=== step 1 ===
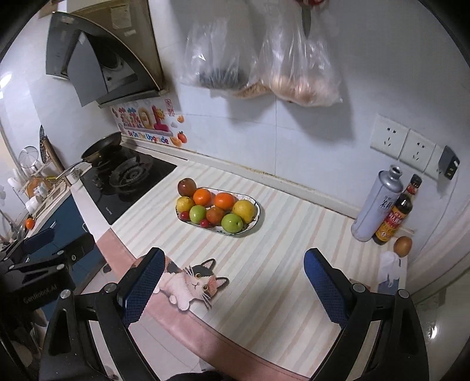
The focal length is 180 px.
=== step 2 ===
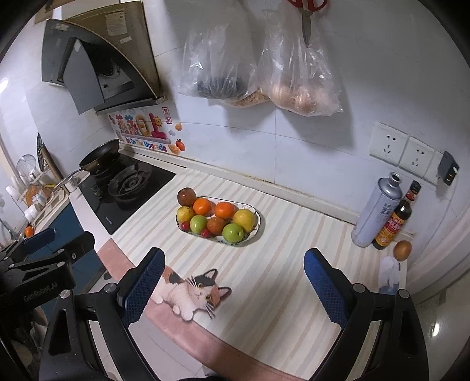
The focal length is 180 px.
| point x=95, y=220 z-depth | 66cm |
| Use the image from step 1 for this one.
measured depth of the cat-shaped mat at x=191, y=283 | 43cm |
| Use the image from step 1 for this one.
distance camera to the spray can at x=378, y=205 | 34cm |
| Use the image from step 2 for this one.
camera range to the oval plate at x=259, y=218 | 54cm |
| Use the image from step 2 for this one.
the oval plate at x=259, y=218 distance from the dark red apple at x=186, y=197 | 24cm |
